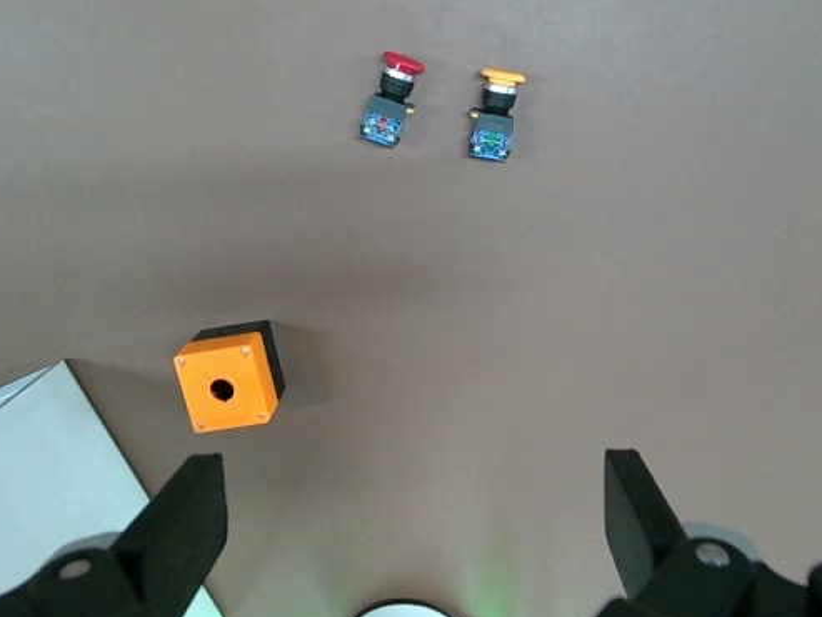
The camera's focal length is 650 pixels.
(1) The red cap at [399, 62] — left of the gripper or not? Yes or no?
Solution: yes
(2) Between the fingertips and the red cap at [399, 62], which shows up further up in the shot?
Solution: the red cap at [399, 62]
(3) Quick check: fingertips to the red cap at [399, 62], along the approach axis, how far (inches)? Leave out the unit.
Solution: 16.0
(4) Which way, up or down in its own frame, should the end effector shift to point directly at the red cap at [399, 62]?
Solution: up
